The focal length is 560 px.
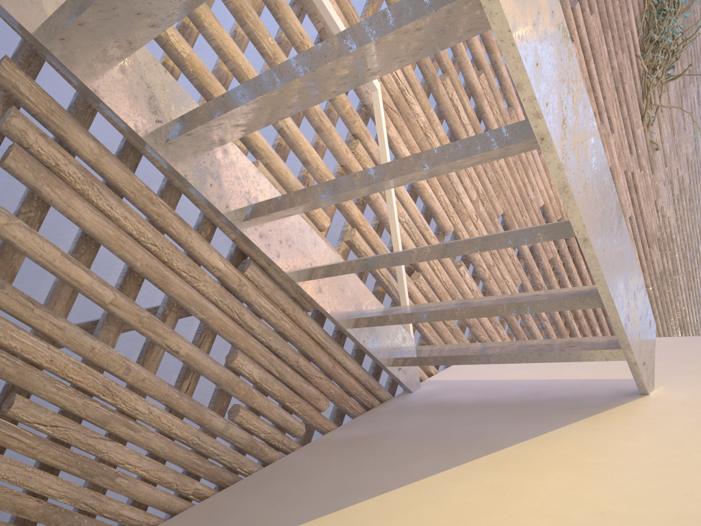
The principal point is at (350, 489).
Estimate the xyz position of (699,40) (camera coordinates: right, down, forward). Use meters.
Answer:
(2.14, -2.75, 3.45)

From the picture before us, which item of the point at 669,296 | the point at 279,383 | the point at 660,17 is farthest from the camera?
the point at 669,296

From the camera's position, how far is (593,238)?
71cm

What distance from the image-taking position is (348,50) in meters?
0.57

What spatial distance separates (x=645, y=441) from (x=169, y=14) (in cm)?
83

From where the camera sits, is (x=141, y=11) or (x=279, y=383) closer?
(x=141, y=11)

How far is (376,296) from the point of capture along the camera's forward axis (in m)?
1.37

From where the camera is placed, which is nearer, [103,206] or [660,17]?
[103,206]

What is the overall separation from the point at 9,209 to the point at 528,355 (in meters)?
2.15

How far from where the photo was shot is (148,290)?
8.50 feet

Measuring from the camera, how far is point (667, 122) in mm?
3039

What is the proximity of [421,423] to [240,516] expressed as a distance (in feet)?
1.44

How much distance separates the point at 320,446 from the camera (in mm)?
1098

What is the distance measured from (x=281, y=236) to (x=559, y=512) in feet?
2.21

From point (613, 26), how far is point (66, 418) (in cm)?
271

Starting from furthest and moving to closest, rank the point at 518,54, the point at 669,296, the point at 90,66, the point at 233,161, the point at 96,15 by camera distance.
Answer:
the point at 669,296
the point at 233,161
the point at 90,66
the point at 96,15
the point at 518,54

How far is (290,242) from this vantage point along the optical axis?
1006 mm

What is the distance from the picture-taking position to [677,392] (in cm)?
101

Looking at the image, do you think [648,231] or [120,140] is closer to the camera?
[120,140]

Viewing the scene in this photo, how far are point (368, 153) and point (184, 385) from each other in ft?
2.21

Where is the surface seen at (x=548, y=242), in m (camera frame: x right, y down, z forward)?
(0.70, -0.87, 1.99)

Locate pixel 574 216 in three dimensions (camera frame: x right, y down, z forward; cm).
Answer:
(27, -33, 68)

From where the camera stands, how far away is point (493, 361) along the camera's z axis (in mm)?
1106
